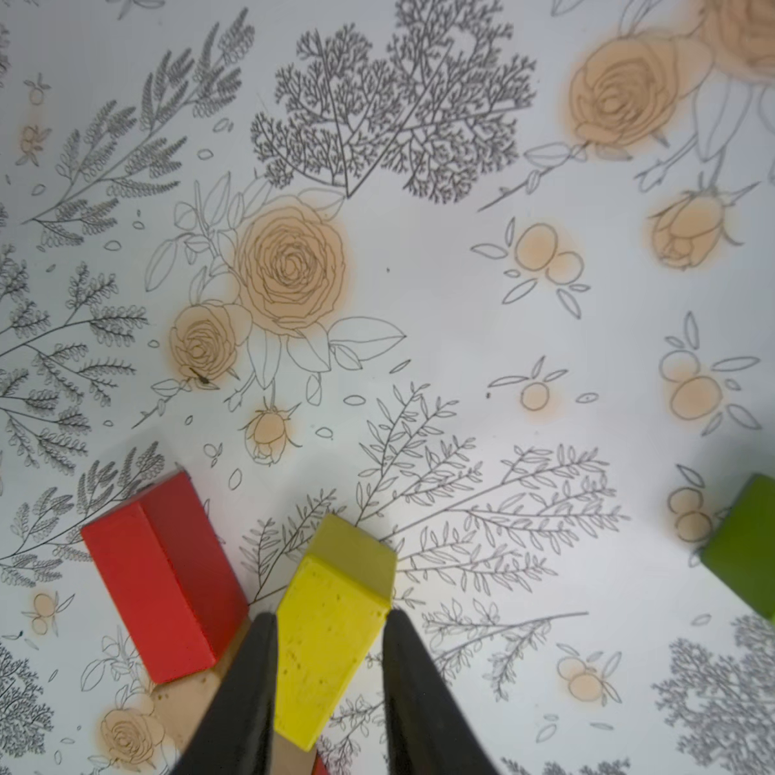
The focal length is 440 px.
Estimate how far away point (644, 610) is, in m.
0.138
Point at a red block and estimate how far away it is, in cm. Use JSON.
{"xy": [155, 550], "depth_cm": 14.4}
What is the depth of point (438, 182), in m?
0.134
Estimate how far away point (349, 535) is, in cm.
15.0
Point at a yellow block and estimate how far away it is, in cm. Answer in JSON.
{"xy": [340, 590], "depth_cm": 12.9}
